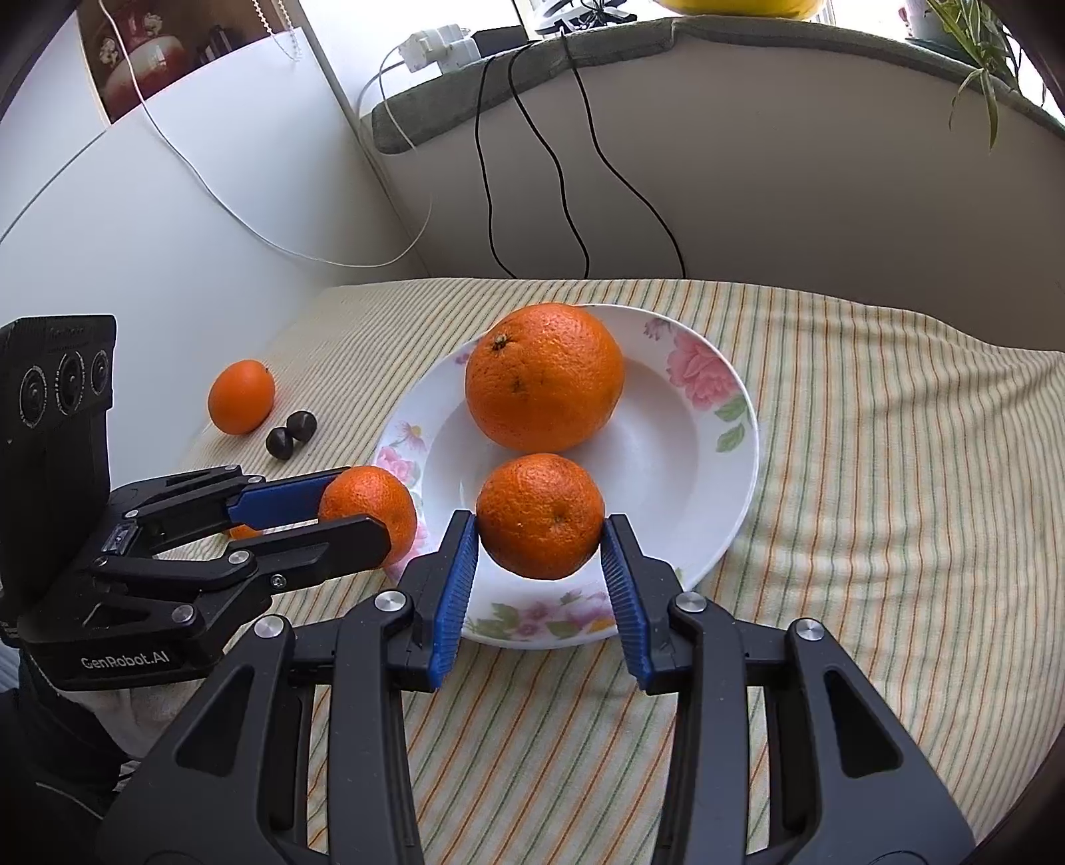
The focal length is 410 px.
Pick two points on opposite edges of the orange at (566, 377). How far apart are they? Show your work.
Real size ≈ 7.1 cm
Endpoints: (465, 377), (624, 377)
Size in pixels = 624 - 465 = 159 px
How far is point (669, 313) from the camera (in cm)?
25.0
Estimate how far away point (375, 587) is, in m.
0.187
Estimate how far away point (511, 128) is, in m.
0.360
